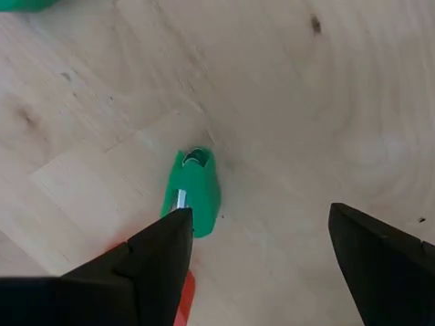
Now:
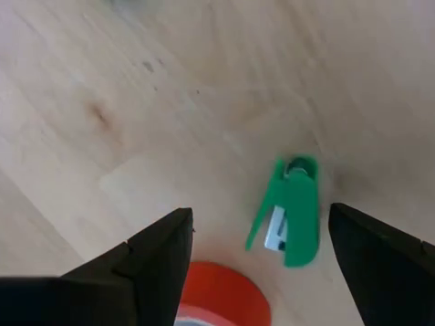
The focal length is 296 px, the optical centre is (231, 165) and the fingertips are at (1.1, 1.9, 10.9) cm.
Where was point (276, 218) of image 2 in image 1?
[180, 200]
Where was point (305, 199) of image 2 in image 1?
[198, 183]
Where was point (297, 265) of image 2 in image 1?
[200, 236]
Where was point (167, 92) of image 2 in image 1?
[85, 98]
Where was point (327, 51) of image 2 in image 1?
[209, 66]
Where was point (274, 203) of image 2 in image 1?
[178, 187]
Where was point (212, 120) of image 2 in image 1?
[125, 120]
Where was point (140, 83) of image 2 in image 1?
[61, 90]
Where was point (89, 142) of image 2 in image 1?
[19, 142]
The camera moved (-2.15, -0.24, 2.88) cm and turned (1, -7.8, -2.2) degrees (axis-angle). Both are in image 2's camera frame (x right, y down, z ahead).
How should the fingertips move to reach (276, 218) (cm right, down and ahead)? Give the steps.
In image 1: (180, 200)
Lens distortion: small
With the camera's turn undone = (180, 200) rotated by (-1, 7.8, 2.2) degrees = (219, 204)
Parallax in x = 219 - 276 = -57 px
Pixels from centre = 219 - 231 = -12 px
Depth = (focal length * move right - pixels from centre * move ahead) / parallax = (296 * (-2.15) - (-12) * 2.88) / (-57) = (-636.4 - (-34.56)) / (-57) = -601.84 / (-57) = 10.6 cm
Right of the camera = (x - centre x) * depth / focal length = (276 - 231) * 10.6 / 296 = 1.6 cm
Down from the camera = (y - centre y) * depth / focal length = (218 - 165) * 10.6 / 296 = 1.9 cm
Offset = (right, down, depth) - fingertips = (1.6, 1.9, 10.6) - (1.1, 1.9, 10.9) = (0.5, 0.0, -0.3) cm
Would the fingertips close on that exact spot? yes
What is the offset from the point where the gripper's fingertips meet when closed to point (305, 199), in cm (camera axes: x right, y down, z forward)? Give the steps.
In image 1: (198, 183)
Lens distortion: small
With the camera's turn undone = (198, 183) rotated by (-1, 7.8, 2.2) degrees = (238, 188)
Parallax in x = 238 - 305 = -67 px
Pixels from centre = 238 - 231 = 7 px
Depth = (focal length * move right - pixels from centre * move ahead) / parallax = (296 * (-2.15) - 7 * 2.88) / (-67) = (-636.4 - 20.16) / (-67) = -656.56 / (-67) = 9.8 cm
Right of the camera = (x - centre x) * depth / focal length = (305 - 231) * 9.8 / 296 = 2.5 cm
Down from the camera = (y - centre y) * depth / focal length = (199 - 165) * 9.8 / 296 = 1.1 cm
Offset = (right, down, depth) - fingertips = (2.5, 1.1, 9.8) - (1.1, 1.9, 10.9) = (1.4, -0.8, -1.1) cm
Would the fingertips close on that exact spot? maybe
